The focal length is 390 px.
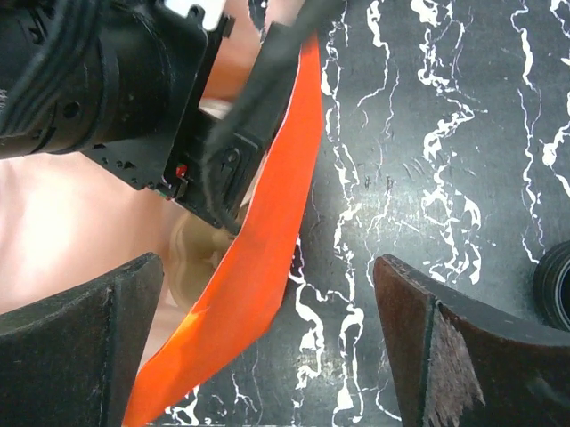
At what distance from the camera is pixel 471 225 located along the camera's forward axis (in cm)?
36.3

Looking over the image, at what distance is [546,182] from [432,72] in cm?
15.2

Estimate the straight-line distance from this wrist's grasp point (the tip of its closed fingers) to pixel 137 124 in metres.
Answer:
0.08

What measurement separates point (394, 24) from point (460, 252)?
0.24 m

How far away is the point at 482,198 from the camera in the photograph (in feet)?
1.20

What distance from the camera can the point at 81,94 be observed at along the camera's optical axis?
5.02 inches

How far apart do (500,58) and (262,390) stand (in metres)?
0.40

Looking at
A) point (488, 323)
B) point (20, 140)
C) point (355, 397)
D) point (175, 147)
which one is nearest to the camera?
point (488, 323)

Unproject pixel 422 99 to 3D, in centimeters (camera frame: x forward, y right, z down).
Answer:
(38.8, 13.9, -11.5)

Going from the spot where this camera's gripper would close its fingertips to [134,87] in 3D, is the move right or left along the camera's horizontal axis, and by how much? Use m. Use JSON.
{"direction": "left", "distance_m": 0.050}

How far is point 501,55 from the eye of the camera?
382 mm

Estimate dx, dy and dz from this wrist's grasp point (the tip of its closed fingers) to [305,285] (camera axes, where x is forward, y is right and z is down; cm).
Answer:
(23.1, 2.7, 5.2)

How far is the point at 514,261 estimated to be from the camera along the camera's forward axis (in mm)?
352

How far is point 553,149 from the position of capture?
0.36m

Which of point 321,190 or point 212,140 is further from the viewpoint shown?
point 321,190

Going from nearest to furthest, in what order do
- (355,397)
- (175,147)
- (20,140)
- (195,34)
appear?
(20,140) < (195,34) < (175,147) < (355,397)

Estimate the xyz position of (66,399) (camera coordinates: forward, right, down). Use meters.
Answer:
(0.084, -0.048, 0.041)

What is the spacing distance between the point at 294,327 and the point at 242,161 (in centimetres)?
23.5

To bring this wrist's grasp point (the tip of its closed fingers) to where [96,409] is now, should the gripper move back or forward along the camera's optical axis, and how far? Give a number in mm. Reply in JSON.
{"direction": "back", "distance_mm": 52}

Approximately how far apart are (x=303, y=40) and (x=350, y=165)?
0.765 ft

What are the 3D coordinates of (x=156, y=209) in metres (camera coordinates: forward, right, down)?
(0.329, -0.110, -0.003)

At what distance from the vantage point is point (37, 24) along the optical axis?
4.35 inches

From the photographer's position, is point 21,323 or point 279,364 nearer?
point 21,323

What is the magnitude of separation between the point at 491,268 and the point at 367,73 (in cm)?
22.8

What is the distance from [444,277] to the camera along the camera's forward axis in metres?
0.36

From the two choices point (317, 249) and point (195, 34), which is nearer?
point (195, 34)

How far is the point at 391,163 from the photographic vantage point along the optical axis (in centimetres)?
38.4
